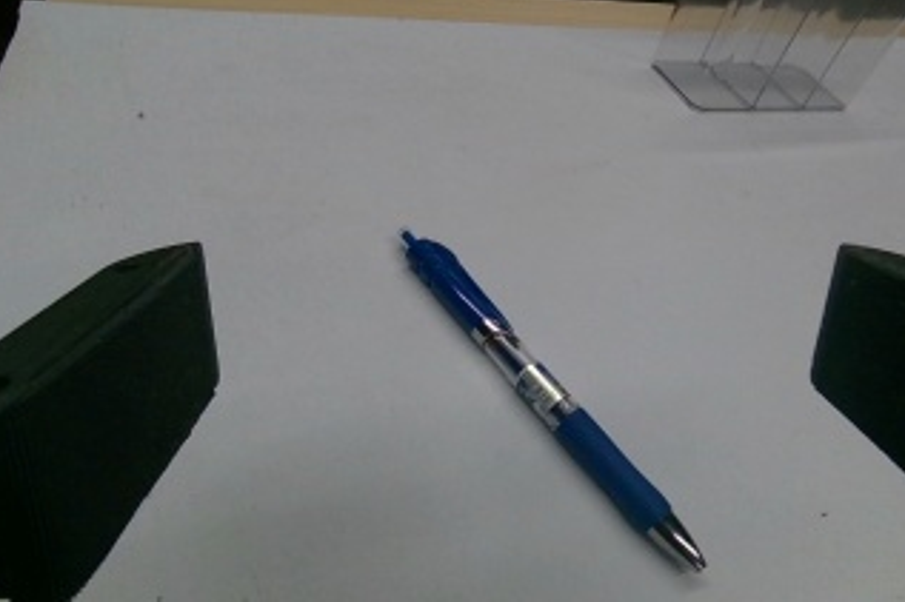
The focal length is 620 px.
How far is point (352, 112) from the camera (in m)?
0.299
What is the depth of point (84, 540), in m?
0.062
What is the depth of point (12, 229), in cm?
21.4
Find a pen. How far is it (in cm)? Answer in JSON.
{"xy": [600, 460], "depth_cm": 18.5}
